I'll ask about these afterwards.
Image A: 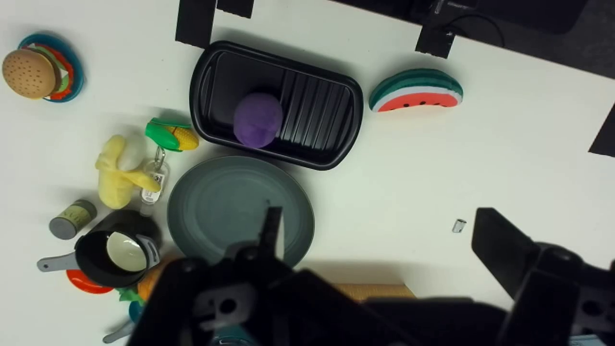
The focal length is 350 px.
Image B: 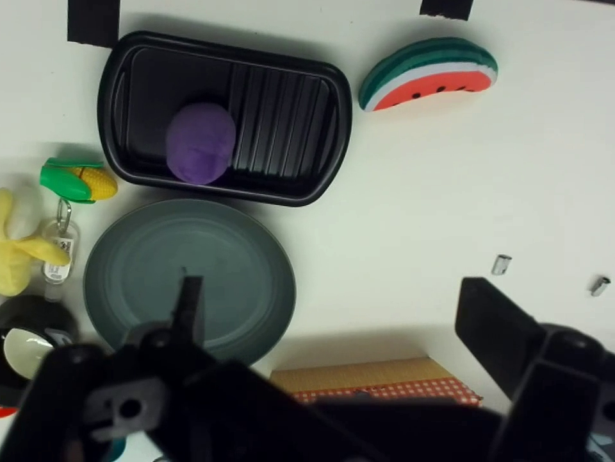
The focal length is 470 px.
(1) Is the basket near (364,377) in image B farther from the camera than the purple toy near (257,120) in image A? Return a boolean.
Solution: true
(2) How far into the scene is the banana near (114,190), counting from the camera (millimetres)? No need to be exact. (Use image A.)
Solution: about 544 millimetres
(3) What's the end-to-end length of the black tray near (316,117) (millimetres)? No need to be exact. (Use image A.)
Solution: about 260 millimetres
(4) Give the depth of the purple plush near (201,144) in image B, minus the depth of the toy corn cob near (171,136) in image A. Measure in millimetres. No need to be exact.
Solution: -83 millimetres
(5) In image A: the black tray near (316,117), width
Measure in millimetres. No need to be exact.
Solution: about 150 millimetres
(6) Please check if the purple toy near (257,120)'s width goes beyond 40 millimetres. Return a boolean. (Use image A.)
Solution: true
